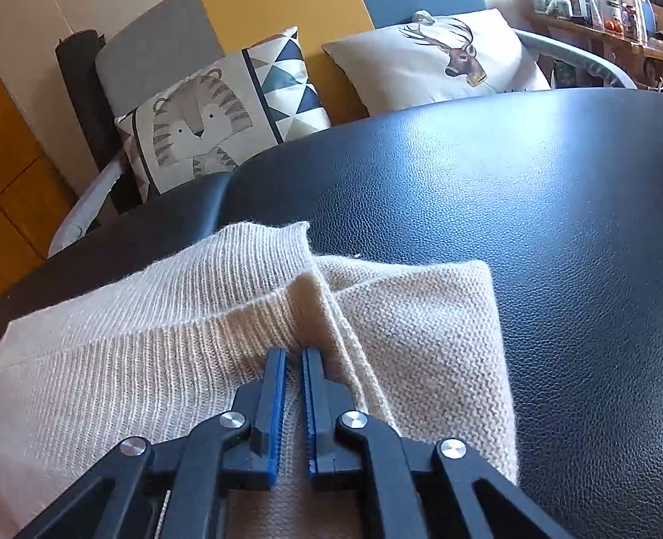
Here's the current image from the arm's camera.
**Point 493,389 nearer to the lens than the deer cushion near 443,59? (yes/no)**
yes

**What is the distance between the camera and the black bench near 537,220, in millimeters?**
around 163 millimeters

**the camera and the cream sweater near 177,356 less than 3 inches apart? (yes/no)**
no

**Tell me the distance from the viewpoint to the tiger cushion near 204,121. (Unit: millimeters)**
around 622 millimeters

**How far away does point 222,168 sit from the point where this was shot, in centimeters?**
around 66.2 centimeters

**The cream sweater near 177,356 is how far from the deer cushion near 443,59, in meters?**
around 0.717 meters

